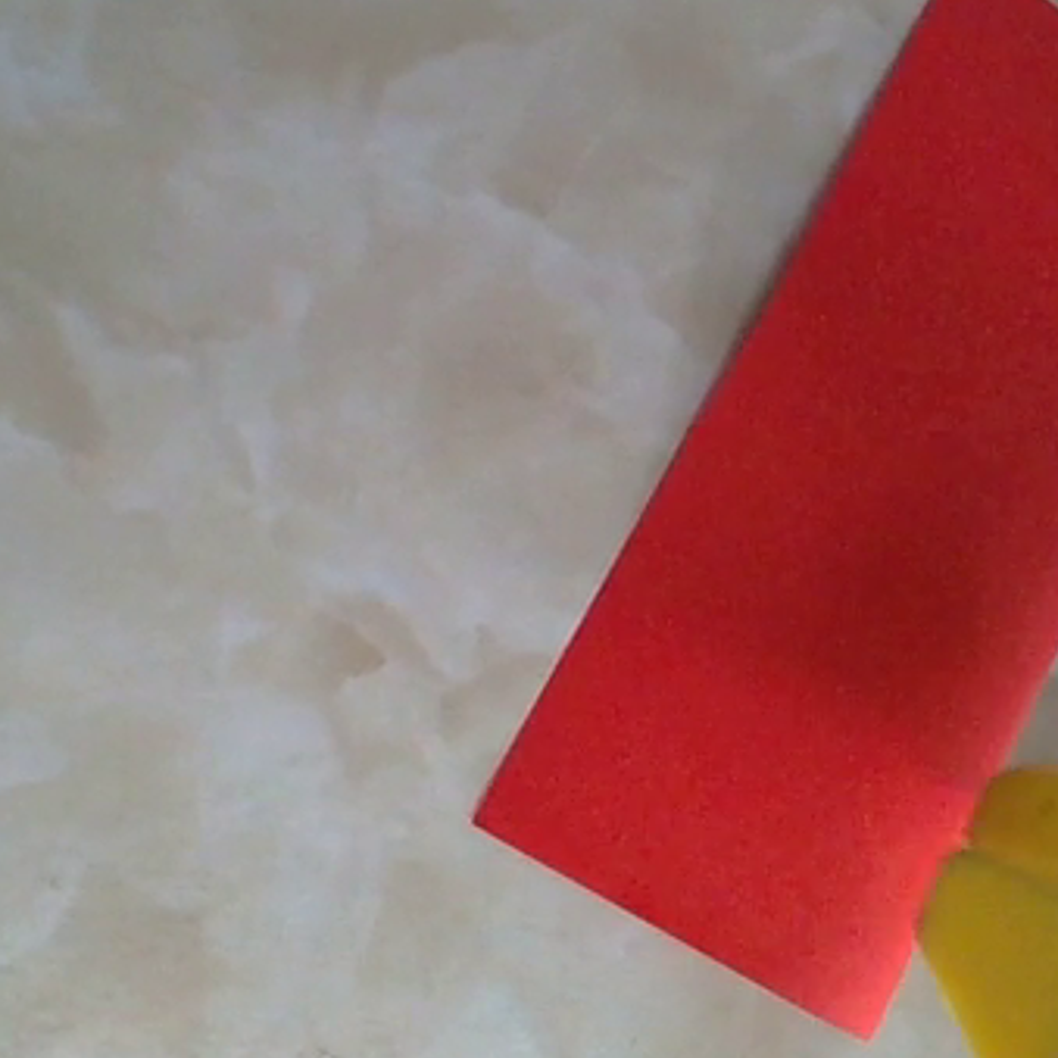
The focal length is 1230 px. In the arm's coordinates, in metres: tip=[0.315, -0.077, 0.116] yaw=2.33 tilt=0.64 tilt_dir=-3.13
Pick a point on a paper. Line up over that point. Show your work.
Paper: at (884, 525)
Spot straight below the gripper: (217, 664)
Gap right in the picture ~ 0.128 m
Gap up in the picture ~ 0.018 m
Picture right, in the arm's axes = (cos(yaw), sin(yaw)) = (cos(2.33), sin(2.33)) = (-0.688, 0.725)
Picture up, in the arm's axes = (-sin(yaw), cos(yaw)) = (-0.725, -0.688)
Move = gap right * picture right + gap up * picture up = 0.128 * (-0.688, 0.725) + 0.018 * (-0.725, -0.688) = (-0.101, 0.080) m
New position = tip + move = (0.315, -0.077) + (-0.101, 0.080) = (0.214, 0.003) m
Length of the move = sqrt((-0.101)**2 + 0.080**2) = 0.129 m
Lined up to begin with (within 0.02 m)? 0.129 >= 0.02, so no
